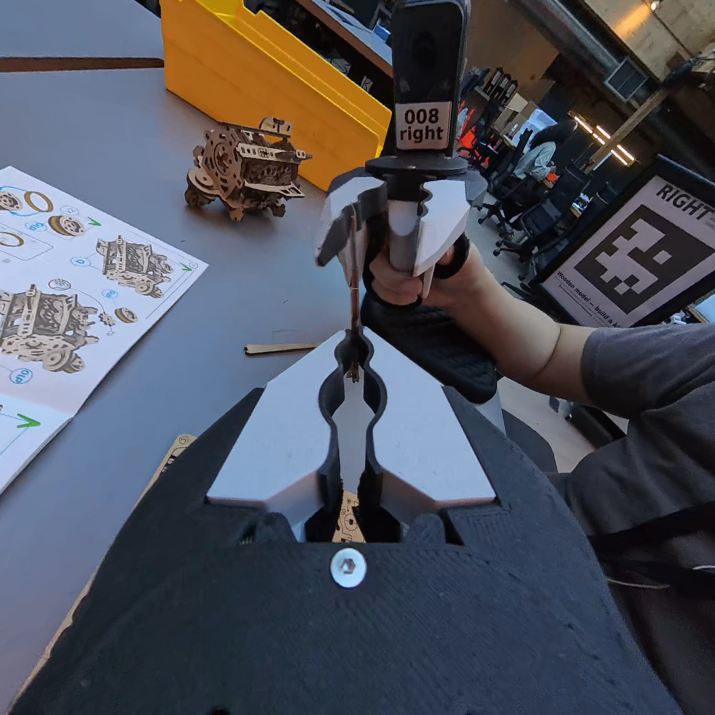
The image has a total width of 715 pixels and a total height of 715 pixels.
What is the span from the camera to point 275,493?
0.065 m

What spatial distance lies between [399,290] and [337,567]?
0.751 ft

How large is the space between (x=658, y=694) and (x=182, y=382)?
8.52 inches

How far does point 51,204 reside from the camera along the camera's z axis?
0.712ft

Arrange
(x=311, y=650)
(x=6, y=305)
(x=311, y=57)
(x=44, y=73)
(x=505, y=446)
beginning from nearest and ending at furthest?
(x=311, y=650) < (x=505, y=446) < (x=6, y=305) < (x=44, y=73) < (x=311, y=57)

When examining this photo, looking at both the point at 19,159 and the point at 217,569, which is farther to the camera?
the point at 19,159

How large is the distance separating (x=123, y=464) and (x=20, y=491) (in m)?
0.035

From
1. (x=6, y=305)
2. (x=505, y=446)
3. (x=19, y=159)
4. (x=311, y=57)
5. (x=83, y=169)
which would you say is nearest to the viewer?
(x=505, y=446)

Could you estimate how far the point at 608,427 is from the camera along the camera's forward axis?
191.7 cm

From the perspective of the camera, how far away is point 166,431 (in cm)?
17.2

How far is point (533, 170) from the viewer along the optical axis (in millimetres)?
3441

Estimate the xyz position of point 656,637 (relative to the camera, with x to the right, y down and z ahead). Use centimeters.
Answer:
(22.0, 20.6, 22.2)

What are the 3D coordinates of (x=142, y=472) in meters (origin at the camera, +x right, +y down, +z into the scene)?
(-0.111, 0.060, 0.156)

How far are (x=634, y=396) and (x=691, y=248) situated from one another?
430mm

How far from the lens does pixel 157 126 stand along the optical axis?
337 mm

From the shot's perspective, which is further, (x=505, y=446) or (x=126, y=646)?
(x=505, y=446)

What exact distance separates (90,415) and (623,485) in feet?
1.409

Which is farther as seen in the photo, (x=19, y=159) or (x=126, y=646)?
(x=19, y=159)

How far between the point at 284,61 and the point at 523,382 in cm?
62.2

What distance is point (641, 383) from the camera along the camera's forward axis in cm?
31.8

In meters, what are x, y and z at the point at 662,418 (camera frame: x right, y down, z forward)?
(0.292, 0.058, 0.289)

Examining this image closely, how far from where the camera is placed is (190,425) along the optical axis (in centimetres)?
18.0

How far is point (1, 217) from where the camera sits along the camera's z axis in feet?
0.634
